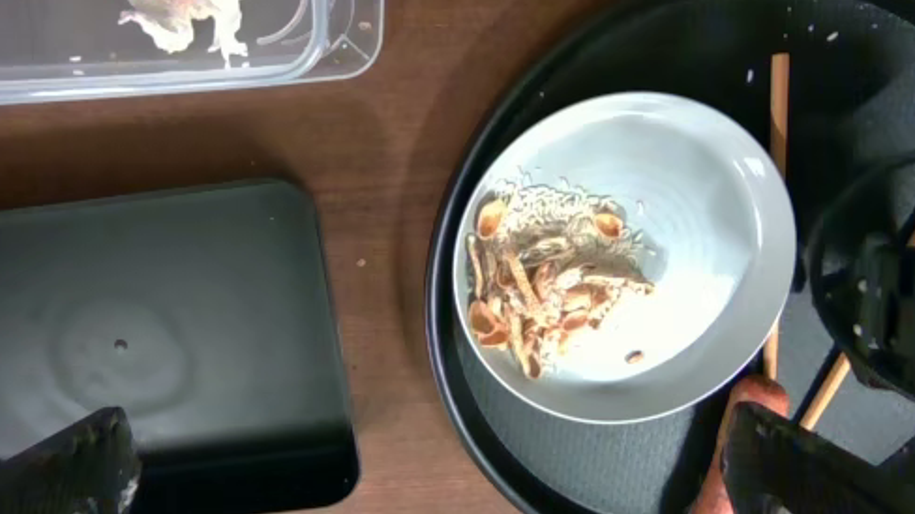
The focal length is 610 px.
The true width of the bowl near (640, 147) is 18.6 centimeters.
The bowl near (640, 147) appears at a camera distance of 32.6 centimeters.
